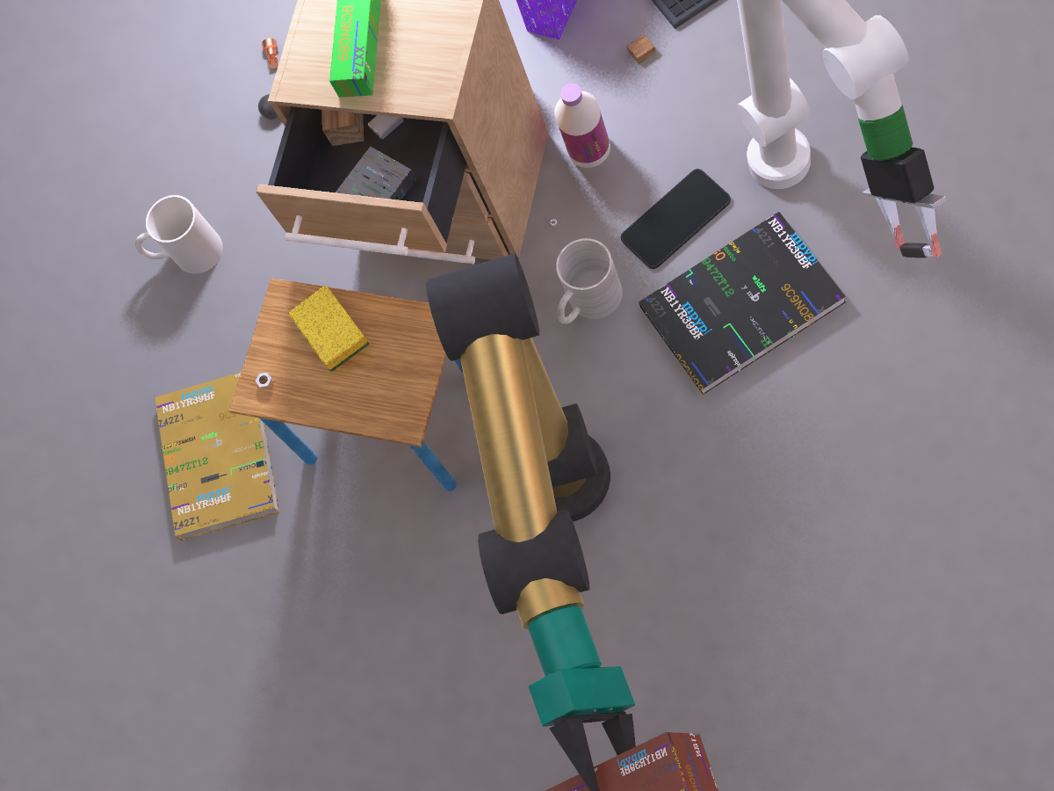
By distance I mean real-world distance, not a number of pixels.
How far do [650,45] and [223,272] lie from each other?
746mm

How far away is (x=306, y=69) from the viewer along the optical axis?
85.01 inches

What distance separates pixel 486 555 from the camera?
1930 millimetres

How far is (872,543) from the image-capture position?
222.4 centimetres

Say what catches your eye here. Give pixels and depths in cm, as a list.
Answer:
- book (213, 460): 243.1 cm
- plug (915, 250): 208.6 cm

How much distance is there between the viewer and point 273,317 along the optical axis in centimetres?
223.5

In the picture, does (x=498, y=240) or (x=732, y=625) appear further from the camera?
(x=498, y=240)

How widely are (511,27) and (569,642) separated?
1.128 meters

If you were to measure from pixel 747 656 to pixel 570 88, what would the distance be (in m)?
0.835

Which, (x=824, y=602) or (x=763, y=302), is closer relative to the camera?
(x=824, y=602)

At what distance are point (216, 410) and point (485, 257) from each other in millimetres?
459

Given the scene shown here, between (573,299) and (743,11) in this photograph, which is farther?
(573,299)

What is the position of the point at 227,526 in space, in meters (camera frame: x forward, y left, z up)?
(2.415, 0.436, -0.192)

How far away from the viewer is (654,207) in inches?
96.51

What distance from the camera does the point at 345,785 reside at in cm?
225.0

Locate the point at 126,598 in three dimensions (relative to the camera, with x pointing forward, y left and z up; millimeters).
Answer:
(2409, 583, -296)

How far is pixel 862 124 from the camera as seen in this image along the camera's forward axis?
2.002m

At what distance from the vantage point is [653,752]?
5.930 ft
